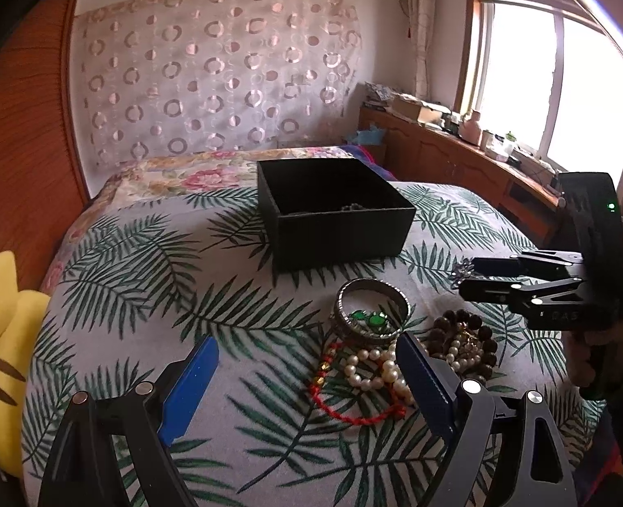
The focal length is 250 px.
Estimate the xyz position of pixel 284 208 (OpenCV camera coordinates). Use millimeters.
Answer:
(-32, -53, 292)

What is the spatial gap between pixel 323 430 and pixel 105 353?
167 mm

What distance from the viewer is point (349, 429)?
0.122 metres

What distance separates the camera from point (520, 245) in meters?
0.310

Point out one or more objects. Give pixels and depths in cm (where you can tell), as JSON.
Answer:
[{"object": "leaf-print bedspread", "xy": [143, 275], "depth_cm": 19.8}, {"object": "pearl bracelet", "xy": [373, 369]}, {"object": "silver bangle", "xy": [369, 282]}, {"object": "floral quilt", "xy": [185, 172], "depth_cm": 108.5}, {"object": "red cord bracelet", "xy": [349, 415]}, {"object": "yellow plush toy", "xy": [1, 350]}]

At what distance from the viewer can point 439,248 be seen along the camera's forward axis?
27.0cm

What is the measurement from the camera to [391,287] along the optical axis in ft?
0.663

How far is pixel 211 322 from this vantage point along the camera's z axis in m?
0.171

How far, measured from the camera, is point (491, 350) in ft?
0.515

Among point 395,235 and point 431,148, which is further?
point 431,148

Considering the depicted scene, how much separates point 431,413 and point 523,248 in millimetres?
392

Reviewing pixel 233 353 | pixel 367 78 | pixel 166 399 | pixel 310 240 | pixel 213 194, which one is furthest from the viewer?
pixel 367 78

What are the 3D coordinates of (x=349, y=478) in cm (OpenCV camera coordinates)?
(2.2, 12.3, 9.7)

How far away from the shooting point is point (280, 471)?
0.098m

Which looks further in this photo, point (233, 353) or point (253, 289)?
point (253, 289)

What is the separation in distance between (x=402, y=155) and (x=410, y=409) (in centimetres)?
189.4

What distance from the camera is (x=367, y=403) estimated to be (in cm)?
13.5

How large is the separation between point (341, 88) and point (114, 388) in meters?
2.336
